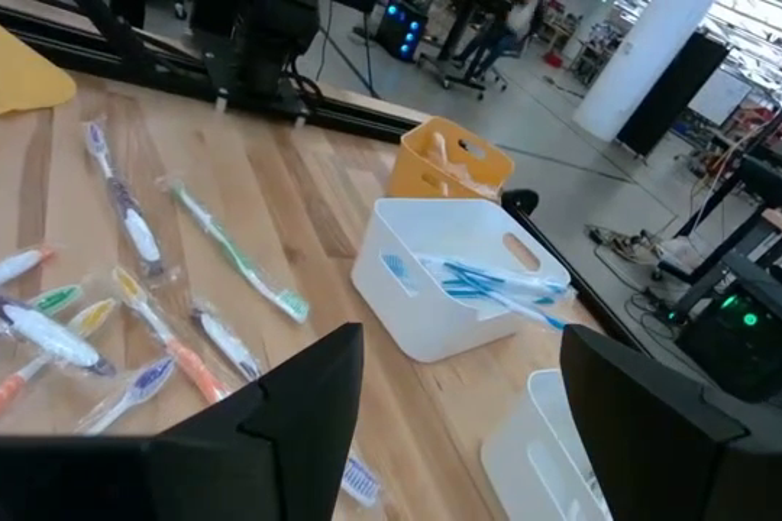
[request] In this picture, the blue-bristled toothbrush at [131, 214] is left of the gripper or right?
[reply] left
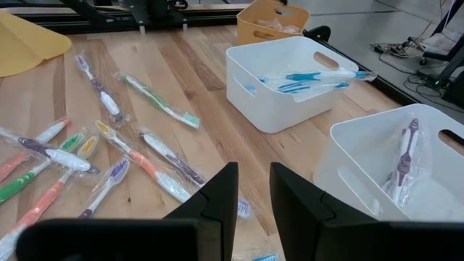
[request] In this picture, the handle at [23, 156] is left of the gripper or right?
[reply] left
